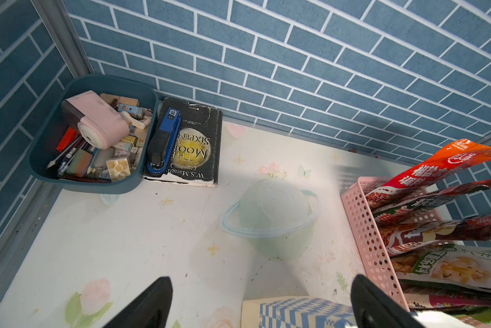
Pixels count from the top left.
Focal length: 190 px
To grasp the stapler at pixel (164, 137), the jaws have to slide left.
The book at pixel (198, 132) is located 42.8 cm from the end effector's fingertips.
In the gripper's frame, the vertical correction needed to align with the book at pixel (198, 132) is 4.0 cm down.
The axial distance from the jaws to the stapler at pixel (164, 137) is 30.4 cm.
